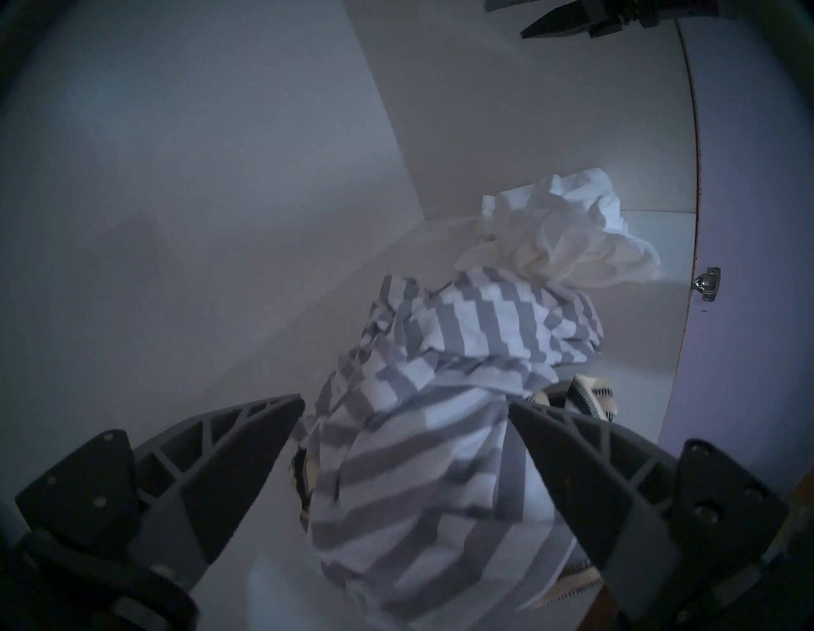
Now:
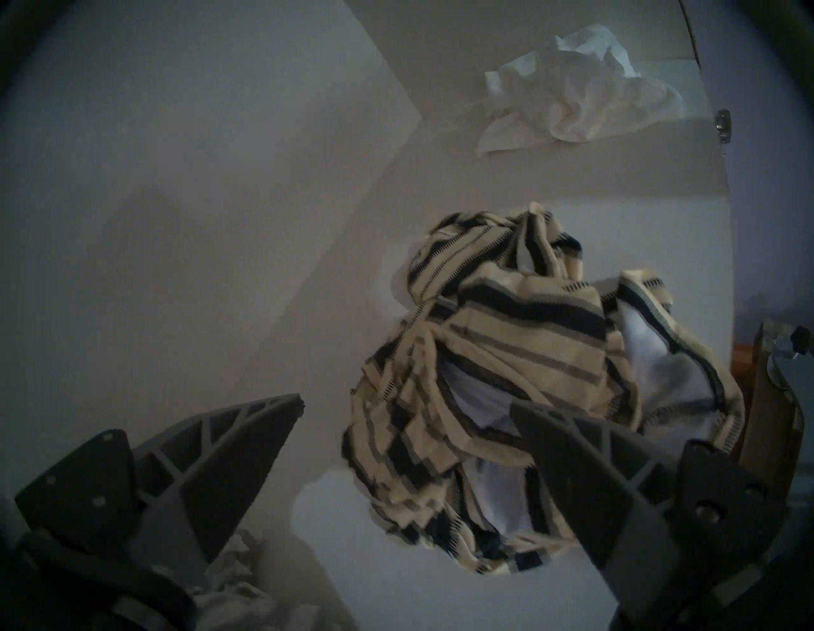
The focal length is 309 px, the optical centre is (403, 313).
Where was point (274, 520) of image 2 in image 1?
hidden
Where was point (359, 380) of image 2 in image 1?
hidden
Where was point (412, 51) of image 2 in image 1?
[428, 157]
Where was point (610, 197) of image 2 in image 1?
hidden
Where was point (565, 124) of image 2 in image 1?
[535, 266]
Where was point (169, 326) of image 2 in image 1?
[124, 349]
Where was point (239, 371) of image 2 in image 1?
[175, 410]
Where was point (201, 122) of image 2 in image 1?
[213, 172]
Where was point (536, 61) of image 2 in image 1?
[529, 197]
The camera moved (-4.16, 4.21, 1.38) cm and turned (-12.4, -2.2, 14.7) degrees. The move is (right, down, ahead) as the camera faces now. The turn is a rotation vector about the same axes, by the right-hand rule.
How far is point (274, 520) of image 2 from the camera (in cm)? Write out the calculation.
Match in image 1: hidden, so can't triangulate
Depth ~ 26.3 cm
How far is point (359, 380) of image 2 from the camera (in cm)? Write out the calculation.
Match in image 1: hidden, so can't triangulate
Depth ~ 29.1 cm
